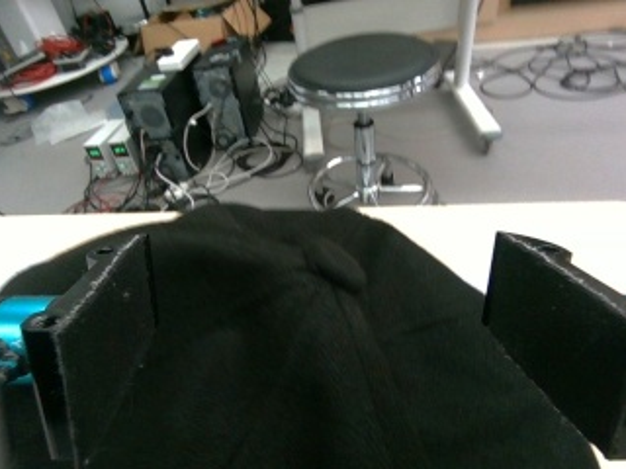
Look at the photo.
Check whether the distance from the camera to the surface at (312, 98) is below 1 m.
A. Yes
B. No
A. Yes
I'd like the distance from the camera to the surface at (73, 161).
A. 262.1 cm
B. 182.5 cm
B. 182.5 cm
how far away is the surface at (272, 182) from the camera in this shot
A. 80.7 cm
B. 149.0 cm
B. 149.0 cm
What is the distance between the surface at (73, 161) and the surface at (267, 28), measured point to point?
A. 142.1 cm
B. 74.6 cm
A. 142.1 cm
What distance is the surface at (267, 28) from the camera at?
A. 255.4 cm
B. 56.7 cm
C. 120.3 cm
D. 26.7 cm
A. 255.4 cm
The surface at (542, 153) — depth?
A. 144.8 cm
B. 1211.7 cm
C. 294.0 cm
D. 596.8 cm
A. 144.8 cm
